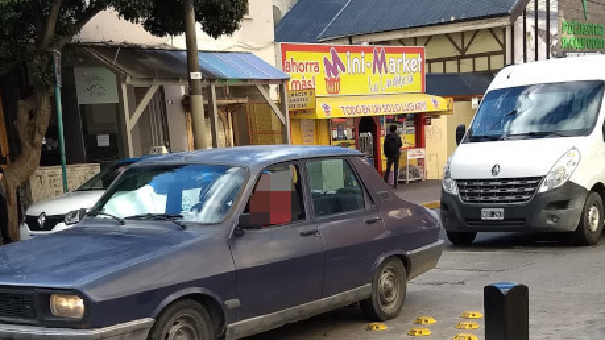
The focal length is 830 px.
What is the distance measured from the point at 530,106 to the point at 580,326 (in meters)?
5.72

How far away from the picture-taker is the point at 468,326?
24.0 ft

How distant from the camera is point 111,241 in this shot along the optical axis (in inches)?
236

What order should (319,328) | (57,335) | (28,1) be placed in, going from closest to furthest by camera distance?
(57,335) < (319,328) < (28,1)

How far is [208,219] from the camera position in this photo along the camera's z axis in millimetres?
6200

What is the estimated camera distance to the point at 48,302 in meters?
5.20

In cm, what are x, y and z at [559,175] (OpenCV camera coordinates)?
(341, 8, 1095)

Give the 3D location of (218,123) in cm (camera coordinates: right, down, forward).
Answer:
(-206, -113, 2052)

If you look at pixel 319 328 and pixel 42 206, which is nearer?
pixel 319 328

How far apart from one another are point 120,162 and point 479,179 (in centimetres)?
481

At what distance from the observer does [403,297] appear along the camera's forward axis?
778 centimetres

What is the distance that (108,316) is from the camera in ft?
16.9

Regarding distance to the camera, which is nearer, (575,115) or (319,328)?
(319,328)

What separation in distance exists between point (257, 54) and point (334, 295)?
14.9 metres

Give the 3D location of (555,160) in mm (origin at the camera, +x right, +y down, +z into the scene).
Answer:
(3383, -129, 11031)

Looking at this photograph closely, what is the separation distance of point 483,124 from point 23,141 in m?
7.41

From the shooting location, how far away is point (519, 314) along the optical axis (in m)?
5.42

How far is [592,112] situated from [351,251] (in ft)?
20.3

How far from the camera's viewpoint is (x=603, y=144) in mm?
11528

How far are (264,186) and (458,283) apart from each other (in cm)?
368

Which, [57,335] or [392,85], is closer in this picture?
[57,335]

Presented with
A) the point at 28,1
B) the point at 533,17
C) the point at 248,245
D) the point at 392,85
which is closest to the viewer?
the point at 248,245

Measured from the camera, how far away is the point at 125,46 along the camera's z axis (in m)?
18.1
